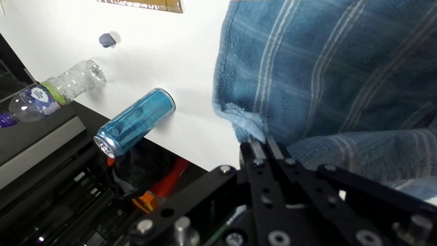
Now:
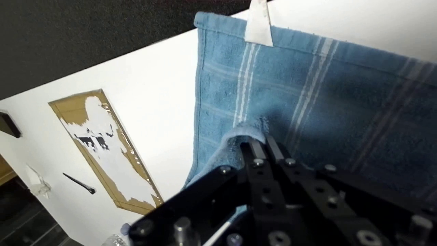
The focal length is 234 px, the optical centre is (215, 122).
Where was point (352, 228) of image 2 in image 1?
on the gripper
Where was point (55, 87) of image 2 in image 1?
out of view
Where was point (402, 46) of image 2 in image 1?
out of view
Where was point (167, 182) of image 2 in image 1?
out of view
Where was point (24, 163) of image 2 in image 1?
out of view
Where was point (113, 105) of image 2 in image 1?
out of view
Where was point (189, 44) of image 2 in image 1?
out of view
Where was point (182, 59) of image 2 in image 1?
out of view
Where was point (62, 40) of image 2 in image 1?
out of view
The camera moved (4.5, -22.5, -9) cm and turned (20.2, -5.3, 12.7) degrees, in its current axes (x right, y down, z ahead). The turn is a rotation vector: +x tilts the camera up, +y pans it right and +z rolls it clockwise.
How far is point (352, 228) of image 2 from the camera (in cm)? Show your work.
Match in image 1: it moves with the camera, so can't triangulate
Depth by eye ~ 7.3 cm
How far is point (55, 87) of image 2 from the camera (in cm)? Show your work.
Match in image 1: out of view, so can't triangulate
Depth by eye ~ 43.4 cm
